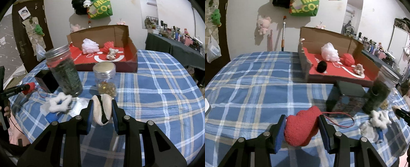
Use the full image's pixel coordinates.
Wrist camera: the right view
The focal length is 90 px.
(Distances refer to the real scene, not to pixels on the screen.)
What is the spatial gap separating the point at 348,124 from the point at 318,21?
1278 mm

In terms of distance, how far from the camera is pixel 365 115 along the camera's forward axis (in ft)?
0.596

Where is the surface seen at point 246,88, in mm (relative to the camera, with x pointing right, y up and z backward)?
(-154, -10, -192)

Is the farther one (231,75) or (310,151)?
(231,75)

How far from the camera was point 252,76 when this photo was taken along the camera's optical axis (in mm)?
229

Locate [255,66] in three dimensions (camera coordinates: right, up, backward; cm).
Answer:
(-18.7, 6.8, -28.2)

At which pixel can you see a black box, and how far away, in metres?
[348,98], 0.140 metres

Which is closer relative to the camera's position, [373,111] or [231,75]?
[373,111]

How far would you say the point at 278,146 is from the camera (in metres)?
0.064

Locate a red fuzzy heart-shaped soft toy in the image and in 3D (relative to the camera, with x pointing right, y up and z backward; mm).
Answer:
(302, 128), at (-6, -53, -97)

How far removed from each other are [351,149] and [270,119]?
14.0cm

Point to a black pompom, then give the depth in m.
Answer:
[322,67], 0.287 m

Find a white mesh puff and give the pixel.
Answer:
(330, 53)

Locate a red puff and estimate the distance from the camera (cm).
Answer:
(348, 59), 39.6 cm

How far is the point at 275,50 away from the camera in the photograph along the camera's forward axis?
1.190 m

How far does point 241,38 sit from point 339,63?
1.365 m

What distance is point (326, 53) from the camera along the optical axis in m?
0.370

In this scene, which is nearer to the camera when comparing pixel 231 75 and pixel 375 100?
pixel 375 100

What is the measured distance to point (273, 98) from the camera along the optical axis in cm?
18.3

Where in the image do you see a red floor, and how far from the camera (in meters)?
(340, 72), 0.330 meters

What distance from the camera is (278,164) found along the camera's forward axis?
8.4cm

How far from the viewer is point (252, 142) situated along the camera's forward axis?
0.057m

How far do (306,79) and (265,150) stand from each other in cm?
19.5
